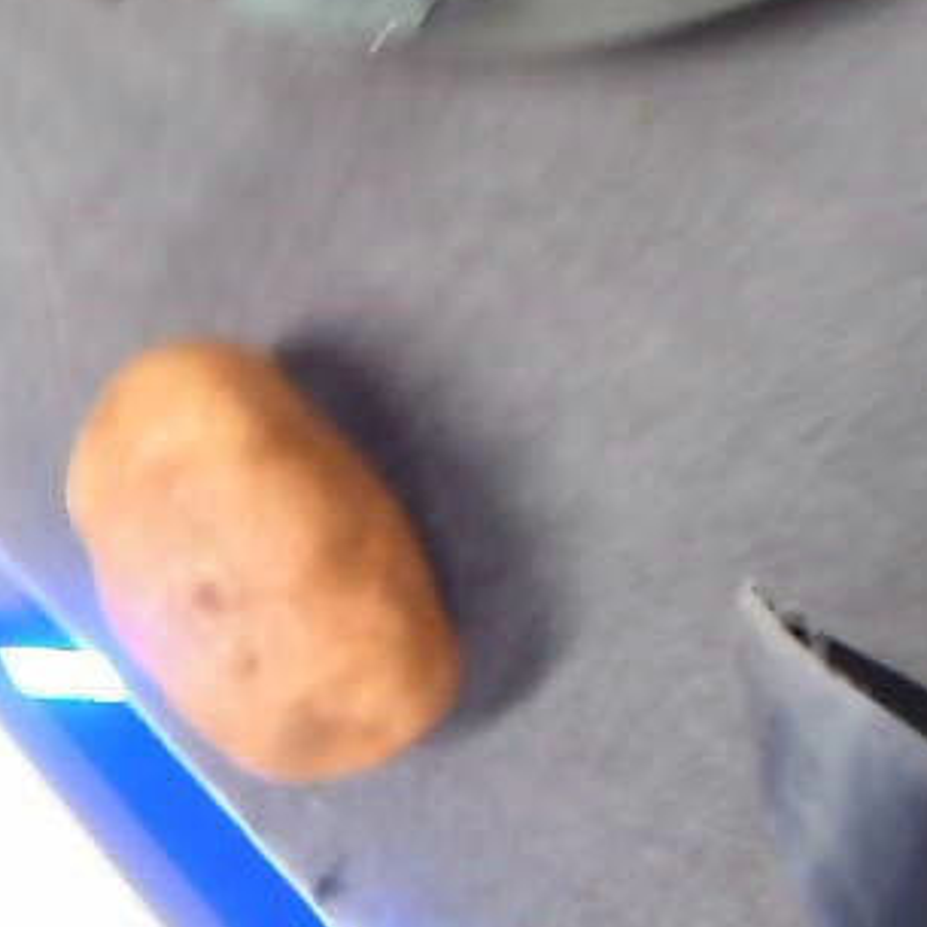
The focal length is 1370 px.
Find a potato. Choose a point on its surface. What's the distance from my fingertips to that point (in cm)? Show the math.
Where the fingertips would meet: pixel (287, 627), depth ≈ 13.4 cm
Potato: pixel (259, 566), depth ≈ 25.9 cm
Ahead = object depth − fingertip depth = 25.9 − 13.4 = 12.5 cm
Right of the fingertips ≈ -0.5 cm
Down from the fingertips ≈ 1.3 cm
Straight-line distance = √(ahead² + right² + down²) = √(12.5² + (-0.5)² + 1.3²) = 12.6 cm
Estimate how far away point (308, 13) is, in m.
0.256
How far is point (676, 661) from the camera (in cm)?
27.3
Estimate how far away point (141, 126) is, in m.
0.339
